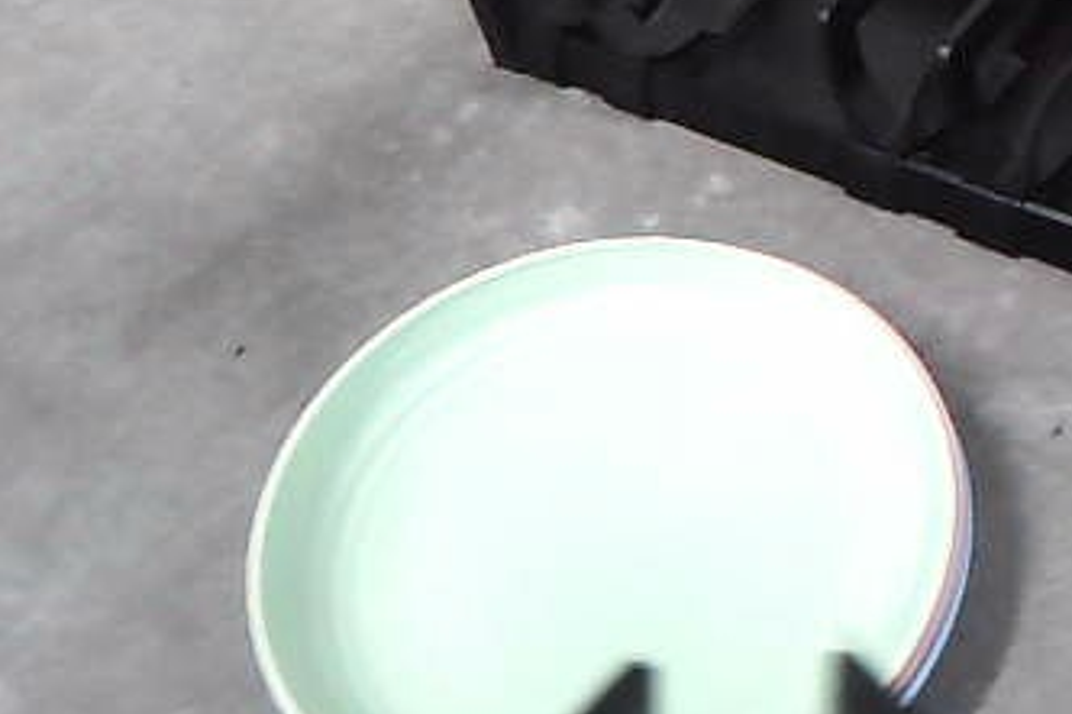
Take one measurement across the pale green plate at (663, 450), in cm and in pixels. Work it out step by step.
Actual span: about 20.7 cm
Edges: (255, 519), (964, 570)
Apparent span = sqrt((964 - 255)^2 + (570 - 519)^2) = 711 px
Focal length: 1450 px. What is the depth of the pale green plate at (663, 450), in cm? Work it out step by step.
Depth = focal length * actual span / apparent span = 1450 * 20.7 / 711 = 42.2 cm
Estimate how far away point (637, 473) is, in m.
0.46
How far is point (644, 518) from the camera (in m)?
0.45
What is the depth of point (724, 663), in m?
0.41
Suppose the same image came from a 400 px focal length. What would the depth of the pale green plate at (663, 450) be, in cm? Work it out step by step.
Depth = focal length * actual span / apparent span = 400 * 20.7 / 711 = 11.6 cm
